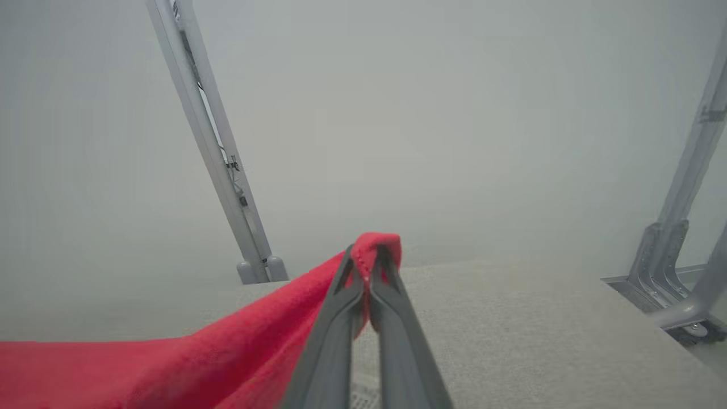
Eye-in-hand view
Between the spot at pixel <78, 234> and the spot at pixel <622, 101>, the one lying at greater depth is the spot at pixel <78, 234>.
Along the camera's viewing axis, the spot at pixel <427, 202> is 61.6 cm out.
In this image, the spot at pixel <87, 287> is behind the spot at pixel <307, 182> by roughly 10.2 cm.
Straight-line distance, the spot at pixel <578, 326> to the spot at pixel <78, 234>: 95.7 cm.
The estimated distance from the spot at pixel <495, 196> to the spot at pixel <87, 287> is 103.4 cm.
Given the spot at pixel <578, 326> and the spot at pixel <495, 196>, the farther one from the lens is the spot at pixel <495, 196>.
